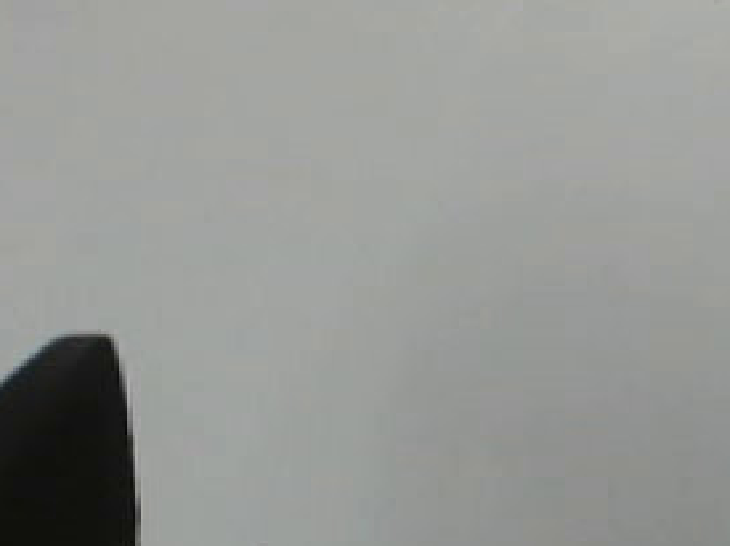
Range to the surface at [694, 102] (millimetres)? The surface at [694, 102] sits about 463 mm away.
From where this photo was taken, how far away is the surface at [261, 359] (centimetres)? Looks like 41.5 cm.
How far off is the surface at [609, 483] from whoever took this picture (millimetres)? Roughly 387 mm from the viewpoint.
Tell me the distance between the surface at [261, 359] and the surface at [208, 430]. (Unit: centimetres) approx 2.7 cm
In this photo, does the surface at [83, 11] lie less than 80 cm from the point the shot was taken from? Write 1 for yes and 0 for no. 1
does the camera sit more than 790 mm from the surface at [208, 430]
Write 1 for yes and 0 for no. 0
